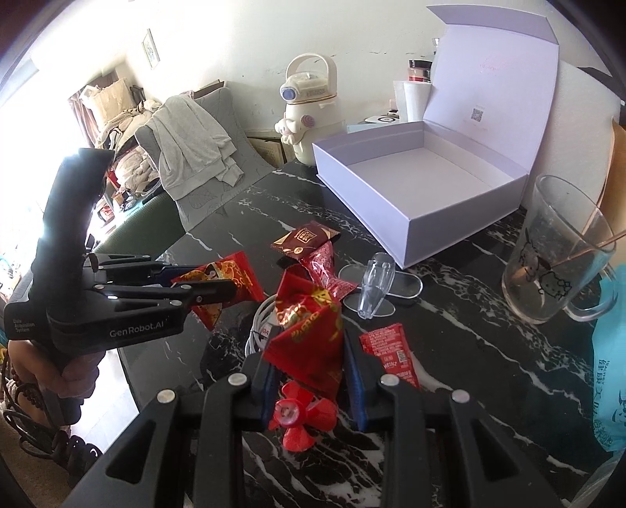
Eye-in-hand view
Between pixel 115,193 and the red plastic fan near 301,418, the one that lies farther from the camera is pixel 115,193.
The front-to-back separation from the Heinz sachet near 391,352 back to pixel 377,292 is 3 centimeters.
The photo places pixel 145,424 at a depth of 5 centimeters.
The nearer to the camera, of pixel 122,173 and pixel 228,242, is pixel 228,242.
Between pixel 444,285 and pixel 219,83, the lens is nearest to pixel 444,285.
